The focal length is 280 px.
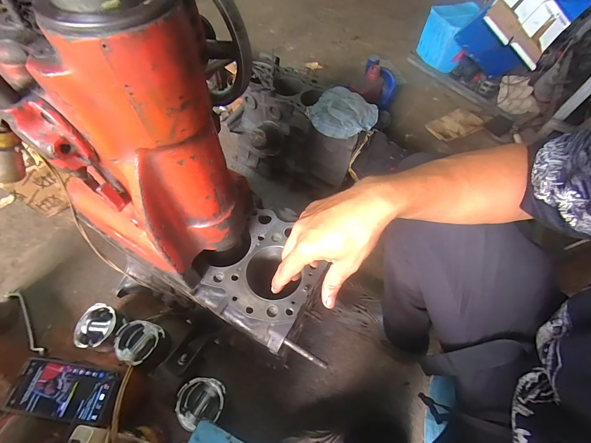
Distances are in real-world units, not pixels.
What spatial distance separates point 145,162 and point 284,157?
632 millimetres

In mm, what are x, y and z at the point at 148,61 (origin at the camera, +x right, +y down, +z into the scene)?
(-98, -107, 186)

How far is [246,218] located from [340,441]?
453 mm

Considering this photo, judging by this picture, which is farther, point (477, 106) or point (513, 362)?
point (477, 106)

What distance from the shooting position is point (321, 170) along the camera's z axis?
0.828 metres

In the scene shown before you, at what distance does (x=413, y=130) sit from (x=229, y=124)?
2.324ft

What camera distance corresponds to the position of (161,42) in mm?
185

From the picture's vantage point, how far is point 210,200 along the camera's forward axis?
328 mm

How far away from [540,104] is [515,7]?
0.393 metres

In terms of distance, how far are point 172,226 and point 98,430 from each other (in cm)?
36.4

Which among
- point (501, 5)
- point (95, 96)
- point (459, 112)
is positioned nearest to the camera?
point (95, 96)

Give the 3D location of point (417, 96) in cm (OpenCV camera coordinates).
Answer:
(51.9, -53.3, 117.8)

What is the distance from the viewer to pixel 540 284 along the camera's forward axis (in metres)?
0.368

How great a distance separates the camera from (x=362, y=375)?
2.154ft

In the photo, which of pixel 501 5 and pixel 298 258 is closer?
pixel 298 258

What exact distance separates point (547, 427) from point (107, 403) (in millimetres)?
583

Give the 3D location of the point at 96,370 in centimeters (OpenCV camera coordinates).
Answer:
(-33.9, 25.3, 47.3)

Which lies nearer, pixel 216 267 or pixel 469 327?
pixel 469 327

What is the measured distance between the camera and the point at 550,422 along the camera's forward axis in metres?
0.257

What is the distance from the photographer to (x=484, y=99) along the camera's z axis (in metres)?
1.144

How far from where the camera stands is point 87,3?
6.42 inches

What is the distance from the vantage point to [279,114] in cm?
79.5

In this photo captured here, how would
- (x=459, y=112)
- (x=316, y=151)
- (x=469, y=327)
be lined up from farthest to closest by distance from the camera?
(x=459, y=112), (x=316, y=151), (x=469, y=327)
